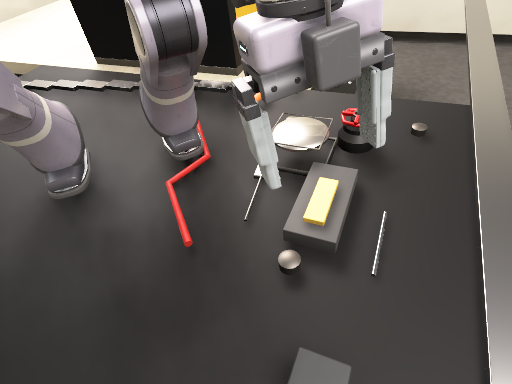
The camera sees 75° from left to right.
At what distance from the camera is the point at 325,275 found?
57.8 cm

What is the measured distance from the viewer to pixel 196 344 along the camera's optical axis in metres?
0.51

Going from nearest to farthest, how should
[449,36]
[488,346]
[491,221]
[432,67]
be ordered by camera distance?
[488,346] → [491,221] → [432,67] → [449,36]

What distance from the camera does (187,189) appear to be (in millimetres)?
779

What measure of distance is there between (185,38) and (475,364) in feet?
2.07

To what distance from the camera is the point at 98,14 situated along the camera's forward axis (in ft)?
4.12

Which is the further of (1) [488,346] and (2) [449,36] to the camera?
(2) [449,36]

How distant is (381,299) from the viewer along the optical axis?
536 millimetres

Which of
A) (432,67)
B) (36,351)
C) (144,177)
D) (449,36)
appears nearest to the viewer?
(36,351)

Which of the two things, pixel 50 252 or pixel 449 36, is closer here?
pixel 50 252

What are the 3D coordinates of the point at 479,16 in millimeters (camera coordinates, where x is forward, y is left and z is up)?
(1338, -895, 703)

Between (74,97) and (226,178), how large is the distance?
0.78 metres

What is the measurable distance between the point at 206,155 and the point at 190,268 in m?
0.33

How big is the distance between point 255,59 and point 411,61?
2.95 metres

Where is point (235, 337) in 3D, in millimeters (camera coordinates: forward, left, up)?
(516, 32, -225)

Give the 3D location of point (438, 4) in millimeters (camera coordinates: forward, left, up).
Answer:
(2695, -1472, 1513)

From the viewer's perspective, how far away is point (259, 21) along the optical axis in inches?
8.56

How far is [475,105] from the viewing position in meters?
0.88

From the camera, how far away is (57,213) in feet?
2.51

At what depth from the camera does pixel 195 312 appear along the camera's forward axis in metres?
0.55

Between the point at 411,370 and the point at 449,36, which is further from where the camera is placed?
the point at 449,36

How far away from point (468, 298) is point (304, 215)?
0.29m

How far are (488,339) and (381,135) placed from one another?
1.209 feet
